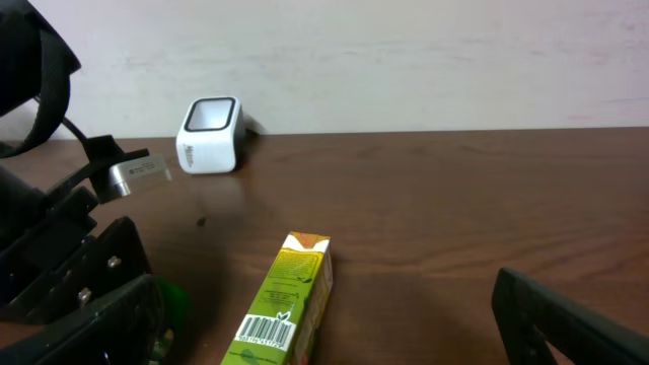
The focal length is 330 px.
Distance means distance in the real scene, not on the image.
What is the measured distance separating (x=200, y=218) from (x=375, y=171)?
249 millimetres

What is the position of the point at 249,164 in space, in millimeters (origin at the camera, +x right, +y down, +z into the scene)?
(-114, -26, 528)

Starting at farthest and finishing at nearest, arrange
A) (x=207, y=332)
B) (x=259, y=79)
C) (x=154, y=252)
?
(x=259, y=79), (x=154, y=252), (x=207, y=332)

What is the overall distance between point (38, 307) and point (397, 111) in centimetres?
54.2

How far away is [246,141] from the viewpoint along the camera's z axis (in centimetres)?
60.9

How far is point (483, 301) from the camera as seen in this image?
0.280 metres

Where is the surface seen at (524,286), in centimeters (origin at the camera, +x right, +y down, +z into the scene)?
(5.1, 2.6, 8.1)

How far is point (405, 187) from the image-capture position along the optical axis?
44.3 centimetres

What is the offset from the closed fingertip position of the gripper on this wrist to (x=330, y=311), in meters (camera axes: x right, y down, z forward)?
(0.008, 0.077, 0.187)

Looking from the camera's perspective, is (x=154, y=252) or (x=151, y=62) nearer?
(x=154, y=252)

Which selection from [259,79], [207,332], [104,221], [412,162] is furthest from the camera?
[259,79]

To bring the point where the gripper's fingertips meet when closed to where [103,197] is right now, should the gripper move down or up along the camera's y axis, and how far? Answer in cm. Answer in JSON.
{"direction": "up", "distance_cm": 2.4}

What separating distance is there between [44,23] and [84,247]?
4.77 inches

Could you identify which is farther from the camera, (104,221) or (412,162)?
(412,162)

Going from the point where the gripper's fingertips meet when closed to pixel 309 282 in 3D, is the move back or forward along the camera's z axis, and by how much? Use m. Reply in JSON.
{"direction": "forward", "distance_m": 0.141}

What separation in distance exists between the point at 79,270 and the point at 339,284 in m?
0.205

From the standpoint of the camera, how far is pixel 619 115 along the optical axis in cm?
55.5

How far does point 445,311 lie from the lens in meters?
0.274

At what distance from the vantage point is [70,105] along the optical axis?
2.102 feet

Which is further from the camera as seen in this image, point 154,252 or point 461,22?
point 461,22

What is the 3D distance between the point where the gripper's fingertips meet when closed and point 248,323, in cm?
13.7

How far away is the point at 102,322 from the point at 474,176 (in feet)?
1.525

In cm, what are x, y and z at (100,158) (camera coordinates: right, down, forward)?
(-15.1, -1.5, 22.4)

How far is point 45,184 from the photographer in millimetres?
517

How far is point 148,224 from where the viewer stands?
406mm

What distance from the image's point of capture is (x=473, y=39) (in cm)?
51.3

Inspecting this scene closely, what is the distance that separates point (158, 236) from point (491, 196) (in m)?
0.410
